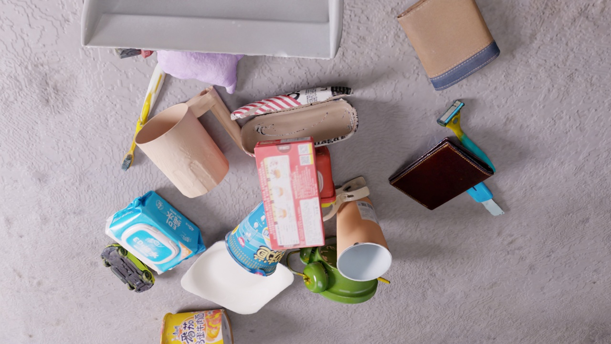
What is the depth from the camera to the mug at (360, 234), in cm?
66.5
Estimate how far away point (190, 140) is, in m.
0.557
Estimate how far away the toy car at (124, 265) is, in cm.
76.3
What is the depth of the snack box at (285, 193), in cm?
58.3
